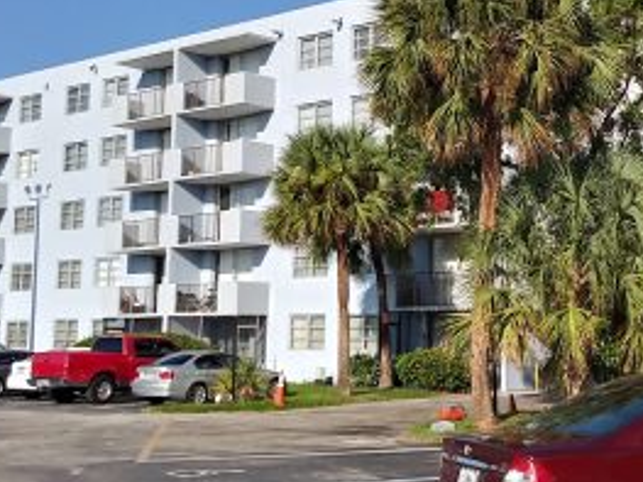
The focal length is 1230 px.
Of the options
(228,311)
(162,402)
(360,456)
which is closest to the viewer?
(360,456)

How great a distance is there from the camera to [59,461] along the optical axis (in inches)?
743

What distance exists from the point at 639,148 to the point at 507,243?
32.8ft

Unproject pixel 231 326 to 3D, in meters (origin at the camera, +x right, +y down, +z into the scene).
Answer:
(-3.45, 3.30, 48.88)

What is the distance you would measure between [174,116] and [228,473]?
34891 mm

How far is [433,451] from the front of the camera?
66.8ft

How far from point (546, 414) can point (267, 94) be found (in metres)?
40.7

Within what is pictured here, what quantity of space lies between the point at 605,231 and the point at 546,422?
12.4m

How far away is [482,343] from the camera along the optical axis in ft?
69.3

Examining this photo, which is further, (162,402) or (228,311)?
(228,311)

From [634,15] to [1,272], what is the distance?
41.2 m

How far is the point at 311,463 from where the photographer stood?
18349 mm

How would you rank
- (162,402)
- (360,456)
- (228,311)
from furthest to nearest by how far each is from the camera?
1. (228,311)
2. (162,402)
3. (360,456)

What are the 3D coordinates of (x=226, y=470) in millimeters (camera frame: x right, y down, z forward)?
(-1284, 3156, 17419)

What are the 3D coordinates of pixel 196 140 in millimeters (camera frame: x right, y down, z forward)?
(-5015, -4101, 51106)

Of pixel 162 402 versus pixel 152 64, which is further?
pixel 152 64

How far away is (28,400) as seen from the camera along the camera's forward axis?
38398 millimetres

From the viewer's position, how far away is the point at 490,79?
22638 millimetres

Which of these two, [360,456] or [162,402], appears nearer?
[360,456]

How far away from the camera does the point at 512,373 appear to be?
3835 centimetres

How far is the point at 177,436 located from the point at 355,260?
1617 cm

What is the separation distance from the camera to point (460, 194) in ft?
115

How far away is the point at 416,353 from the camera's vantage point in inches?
1546
